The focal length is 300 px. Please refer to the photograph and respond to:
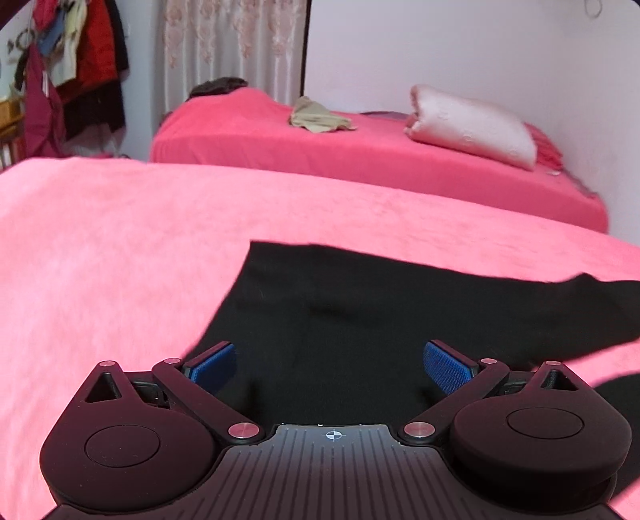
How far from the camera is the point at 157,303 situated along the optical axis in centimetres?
25.8

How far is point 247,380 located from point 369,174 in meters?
0.850

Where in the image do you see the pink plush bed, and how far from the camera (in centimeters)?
(112, 248), 31.2 centimeters

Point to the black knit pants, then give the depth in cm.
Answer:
(392, 320), 26.1 cm

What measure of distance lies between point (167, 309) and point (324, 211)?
25.5 cm

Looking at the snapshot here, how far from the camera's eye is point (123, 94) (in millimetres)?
1432

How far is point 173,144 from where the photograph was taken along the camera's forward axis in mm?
929

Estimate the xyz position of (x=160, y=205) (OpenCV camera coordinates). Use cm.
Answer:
(-26.0, -10.5, 39.7)

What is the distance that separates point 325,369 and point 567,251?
48.5 centimetres

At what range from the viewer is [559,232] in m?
0.468

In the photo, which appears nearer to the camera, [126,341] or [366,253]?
[126,341]

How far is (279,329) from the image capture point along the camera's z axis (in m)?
0.243

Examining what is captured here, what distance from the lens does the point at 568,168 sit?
1.183m

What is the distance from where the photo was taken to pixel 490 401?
6.5 centimetres

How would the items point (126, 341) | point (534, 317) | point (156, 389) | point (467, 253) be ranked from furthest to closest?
point (467, 253) > point (534, 317) > point (126, 341) > point (156, 389)

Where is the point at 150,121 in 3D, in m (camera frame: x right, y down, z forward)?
(-1.225, -1.035, 1.569)

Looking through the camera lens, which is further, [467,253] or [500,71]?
[500,71]

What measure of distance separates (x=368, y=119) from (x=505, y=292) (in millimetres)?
1269

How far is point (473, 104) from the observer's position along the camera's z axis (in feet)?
3.048
